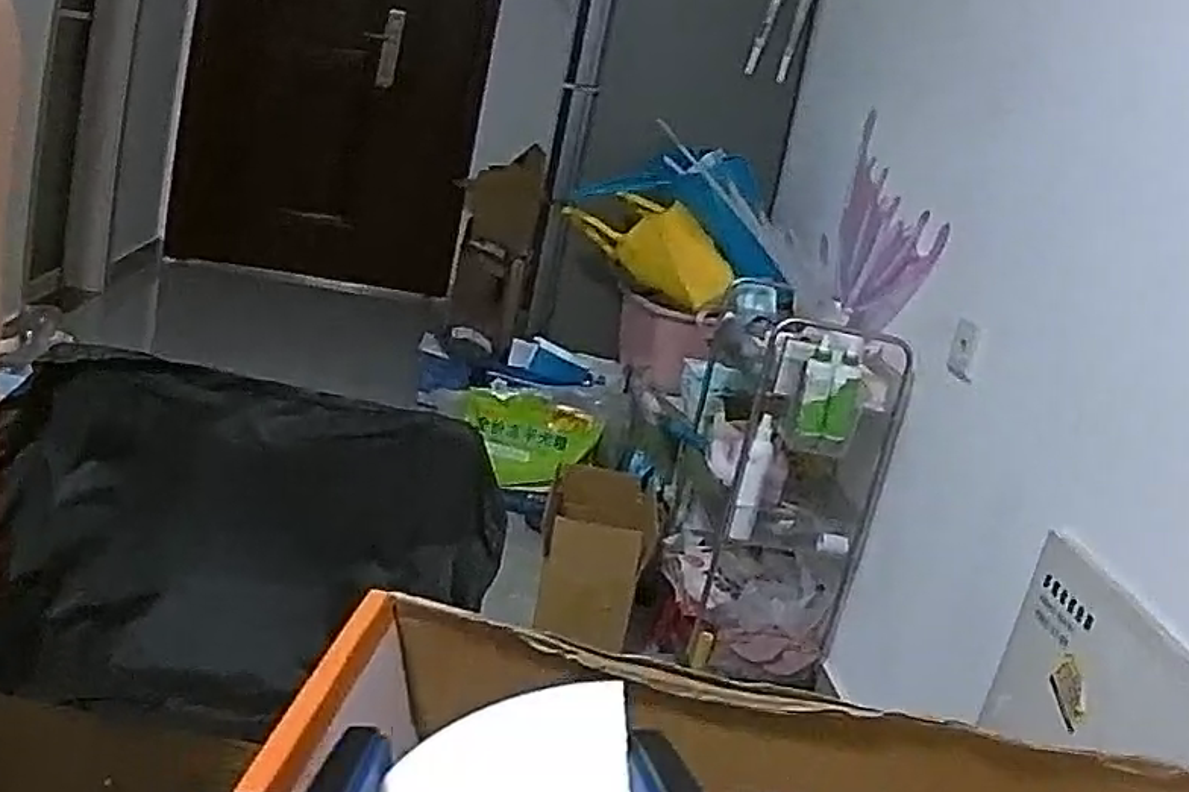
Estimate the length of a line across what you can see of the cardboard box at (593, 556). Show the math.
Physical size ≈ 17.7 cm
Edges: (544, 545), (645, 568)
Size in the image = sqrt((645 - 544)^2 + (568 - 545)^2) = 104 px
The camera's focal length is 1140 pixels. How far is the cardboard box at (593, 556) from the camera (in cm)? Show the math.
Distance = focal length * physical size / size in the image = 1140 * 17.7 / 104 = 194.0 cm
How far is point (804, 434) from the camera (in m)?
1.724
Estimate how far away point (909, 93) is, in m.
1.955
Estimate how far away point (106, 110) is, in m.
3.468
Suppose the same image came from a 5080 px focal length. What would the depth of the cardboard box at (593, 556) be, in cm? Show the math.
Distance = focal length * physical size / size in the image = 5080 * 17.7 / 104 = 864.6 cm
